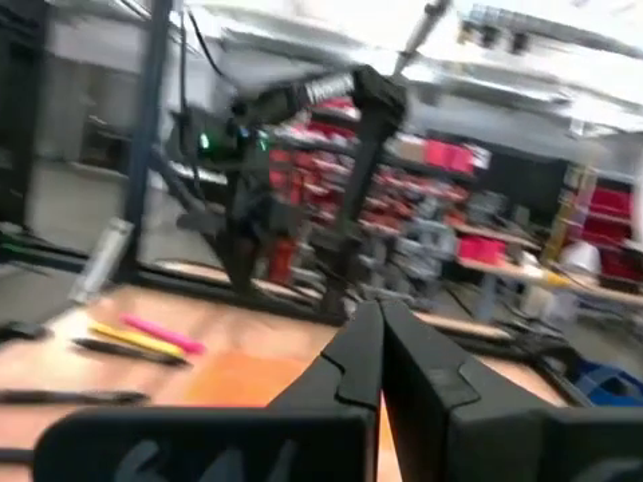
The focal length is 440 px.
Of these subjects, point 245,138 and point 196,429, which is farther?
point 245,138

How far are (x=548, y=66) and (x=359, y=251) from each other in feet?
14.179

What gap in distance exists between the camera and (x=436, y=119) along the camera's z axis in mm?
4522

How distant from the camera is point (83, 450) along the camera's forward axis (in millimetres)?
36

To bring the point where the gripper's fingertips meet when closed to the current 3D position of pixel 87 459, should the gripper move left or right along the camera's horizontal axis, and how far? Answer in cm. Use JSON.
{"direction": "left", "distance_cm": 3.4}

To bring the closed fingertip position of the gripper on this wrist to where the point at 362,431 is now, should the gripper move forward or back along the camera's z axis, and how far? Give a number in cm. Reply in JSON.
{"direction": "back", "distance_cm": 7.4}

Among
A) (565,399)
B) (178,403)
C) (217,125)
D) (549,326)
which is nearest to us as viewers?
(178,403)

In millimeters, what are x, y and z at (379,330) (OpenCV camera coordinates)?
(12, 18, 86)

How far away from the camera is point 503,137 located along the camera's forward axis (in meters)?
4.454

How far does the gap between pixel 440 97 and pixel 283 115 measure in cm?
434.1

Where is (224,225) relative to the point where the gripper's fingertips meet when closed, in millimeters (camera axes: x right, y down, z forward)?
(-134, -38, 437)

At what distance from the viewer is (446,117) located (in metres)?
4.510

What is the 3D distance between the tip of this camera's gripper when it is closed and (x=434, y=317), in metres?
0.804

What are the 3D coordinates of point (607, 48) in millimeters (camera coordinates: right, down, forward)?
(2568, -1726, 3787)

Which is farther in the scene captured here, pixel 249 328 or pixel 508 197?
pixel 508 197

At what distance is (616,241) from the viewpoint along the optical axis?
371.0 cm

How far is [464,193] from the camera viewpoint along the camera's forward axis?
2.301 m

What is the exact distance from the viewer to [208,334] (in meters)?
0.619

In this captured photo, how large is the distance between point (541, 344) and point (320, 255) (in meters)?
0.431

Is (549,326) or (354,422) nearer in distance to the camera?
(354,422)

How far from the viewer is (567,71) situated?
160.55 inches

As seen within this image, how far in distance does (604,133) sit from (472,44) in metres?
1.652

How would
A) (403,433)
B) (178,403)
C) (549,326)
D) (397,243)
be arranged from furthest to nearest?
(549,326), (397,243), (178,403), (403,433)

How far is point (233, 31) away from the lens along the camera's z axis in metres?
4.470

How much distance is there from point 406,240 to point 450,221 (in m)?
0.257

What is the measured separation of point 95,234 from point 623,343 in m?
4.143

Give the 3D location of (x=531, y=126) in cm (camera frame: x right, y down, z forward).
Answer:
(217.4, -118.6, 441.3)
